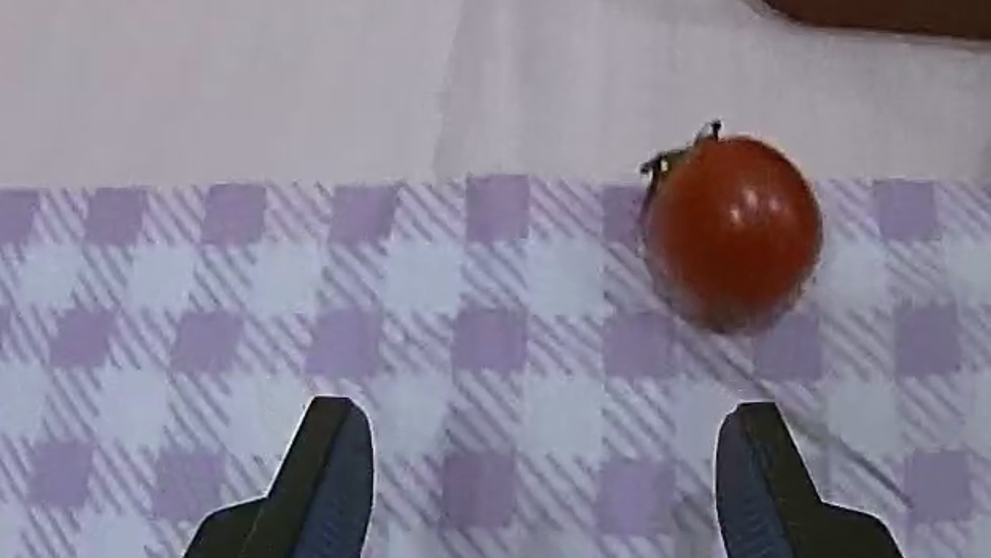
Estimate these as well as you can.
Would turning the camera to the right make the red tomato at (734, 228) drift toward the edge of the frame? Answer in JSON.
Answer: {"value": "no"}
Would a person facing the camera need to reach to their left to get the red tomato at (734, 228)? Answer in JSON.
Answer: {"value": "yes"}
